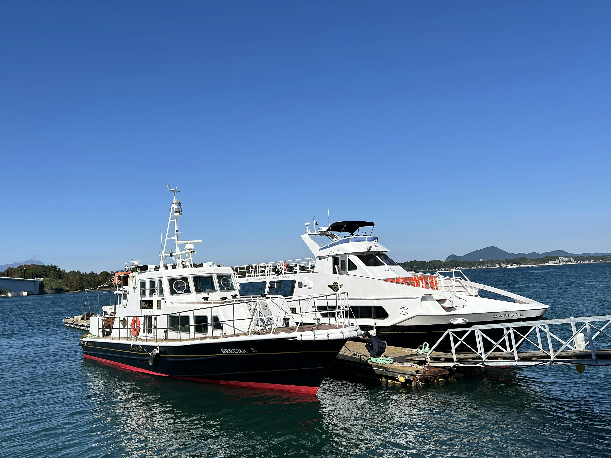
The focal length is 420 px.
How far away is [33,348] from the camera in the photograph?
3274cm

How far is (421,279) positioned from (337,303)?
6.06m

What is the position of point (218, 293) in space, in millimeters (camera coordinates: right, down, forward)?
(-4284, 3219, 20617)

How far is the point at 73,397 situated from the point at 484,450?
16821 mm

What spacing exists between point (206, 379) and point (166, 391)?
1.75 m

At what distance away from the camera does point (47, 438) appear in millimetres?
13848

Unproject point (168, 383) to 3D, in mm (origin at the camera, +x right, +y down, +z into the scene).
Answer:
(-6309, 7157, 19217)

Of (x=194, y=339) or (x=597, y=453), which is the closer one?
(x=597, y=453)

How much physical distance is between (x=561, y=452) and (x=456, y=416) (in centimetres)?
351

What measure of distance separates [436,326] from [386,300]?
285 centimetres

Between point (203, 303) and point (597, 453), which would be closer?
point (597, 453)

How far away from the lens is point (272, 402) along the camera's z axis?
51.8 feet

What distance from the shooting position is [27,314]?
62.1 m

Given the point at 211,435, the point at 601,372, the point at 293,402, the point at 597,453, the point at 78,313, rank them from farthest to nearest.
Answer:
the point at 78,313 → the point at 601,372 → the point at 293,402 → the point at 211,435 → the point at 597,453

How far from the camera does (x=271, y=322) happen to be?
58.3 feet

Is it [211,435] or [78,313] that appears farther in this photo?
[78,313]

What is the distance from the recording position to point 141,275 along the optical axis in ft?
72.7

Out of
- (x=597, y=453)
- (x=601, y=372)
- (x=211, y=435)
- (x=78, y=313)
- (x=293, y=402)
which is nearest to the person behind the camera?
(x=597, y=453)

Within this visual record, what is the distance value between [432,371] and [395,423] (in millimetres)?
4986

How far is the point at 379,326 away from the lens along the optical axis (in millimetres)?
22407

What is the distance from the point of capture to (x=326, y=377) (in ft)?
65.8

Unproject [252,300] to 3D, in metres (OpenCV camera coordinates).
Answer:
(-2.30, 3.16, 18.30)

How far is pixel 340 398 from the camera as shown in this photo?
16795 millimetres
